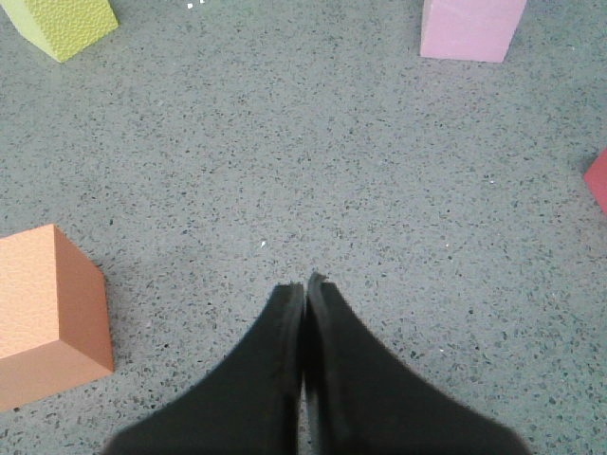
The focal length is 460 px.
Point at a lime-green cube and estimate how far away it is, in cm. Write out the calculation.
Pixel: (58, 24)
Edge pixels: (17, 31), (112, 31)
Size in pixels = 112 - 17 = 95 px
Actual size ≈ 7.8 cm
Depth = focal length · actual size / size in pixels = 460 · 7.8 / 95 = 37.8 cm
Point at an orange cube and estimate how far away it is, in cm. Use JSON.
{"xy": [50, 304], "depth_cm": 20.4}
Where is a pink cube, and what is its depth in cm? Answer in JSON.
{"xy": [471, 27], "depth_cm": 33.8}
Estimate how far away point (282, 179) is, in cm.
30.9
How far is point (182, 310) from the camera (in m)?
0.263
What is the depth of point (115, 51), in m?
0.387
